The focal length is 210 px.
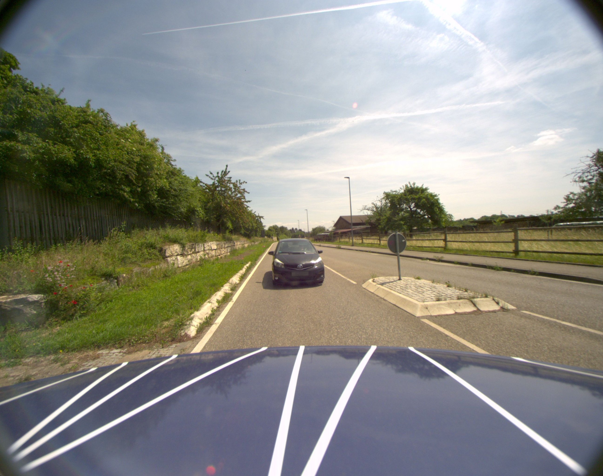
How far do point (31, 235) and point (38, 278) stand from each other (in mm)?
2789

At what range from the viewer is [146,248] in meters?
8.19

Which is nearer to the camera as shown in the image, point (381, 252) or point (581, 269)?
point (581, 269)

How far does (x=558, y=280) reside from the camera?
655 centimetres

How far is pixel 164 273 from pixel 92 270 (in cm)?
215

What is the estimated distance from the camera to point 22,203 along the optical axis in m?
5.42

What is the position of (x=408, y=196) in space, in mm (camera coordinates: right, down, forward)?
(14997, -6195, 29932)

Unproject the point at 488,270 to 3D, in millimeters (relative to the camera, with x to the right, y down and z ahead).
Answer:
(7493, 1214, 8538)

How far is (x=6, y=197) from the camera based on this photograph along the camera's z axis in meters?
5.07

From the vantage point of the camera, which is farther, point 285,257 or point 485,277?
point 485,277

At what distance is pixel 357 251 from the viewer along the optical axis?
20.2 m

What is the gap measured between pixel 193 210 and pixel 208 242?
2276mm

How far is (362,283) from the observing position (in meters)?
7.38

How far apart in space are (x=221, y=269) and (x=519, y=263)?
43.2ft

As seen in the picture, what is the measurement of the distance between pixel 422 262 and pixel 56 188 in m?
14.7

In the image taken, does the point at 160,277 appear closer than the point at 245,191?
Yes

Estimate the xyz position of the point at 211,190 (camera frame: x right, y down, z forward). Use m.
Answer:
(-8.01, -4.41, 18.68)

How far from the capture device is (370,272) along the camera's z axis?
950cm

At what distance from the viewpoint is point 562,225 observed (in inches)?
901

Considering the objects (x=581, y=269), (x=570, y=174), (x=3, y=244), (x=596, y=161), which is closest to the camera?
(x=3, y=244)

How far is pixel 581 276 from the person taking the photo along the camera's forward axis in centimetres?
650

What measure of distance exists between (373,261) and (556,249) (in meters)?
8.39

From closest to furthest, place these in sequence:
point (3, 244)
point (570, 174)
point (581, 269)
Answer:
point (3, 244) → point (581, 269) → point (570, 174)
